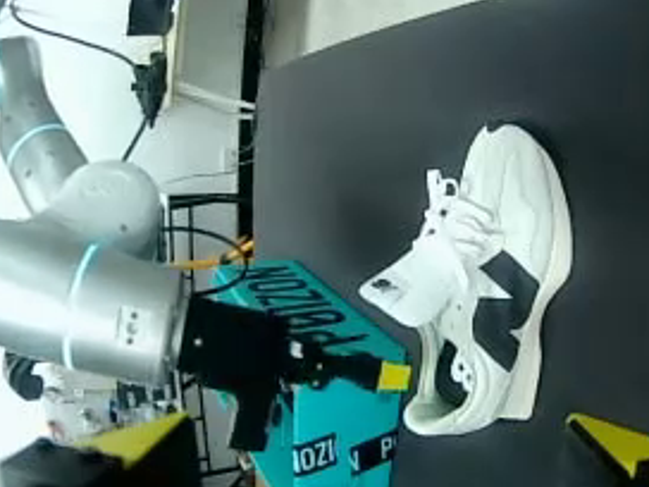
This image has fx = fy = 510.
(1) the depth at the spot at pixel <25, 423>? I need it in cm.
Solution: 312.0
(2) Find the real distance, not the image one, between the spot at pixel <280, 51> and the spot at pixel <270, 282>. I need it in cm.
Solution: 257.9
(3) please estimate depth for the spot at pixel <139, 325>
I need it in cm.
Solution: 32.9
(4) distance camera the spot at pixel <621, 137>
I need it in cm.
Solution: 34.6
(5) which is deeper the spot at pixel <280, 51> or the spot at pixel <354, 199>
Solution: spot at pixel <280, 51>
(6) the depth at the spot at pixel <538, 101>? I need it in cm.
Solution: 42.4
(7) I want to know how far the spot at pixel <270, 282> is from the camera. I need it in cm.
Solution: 84.1
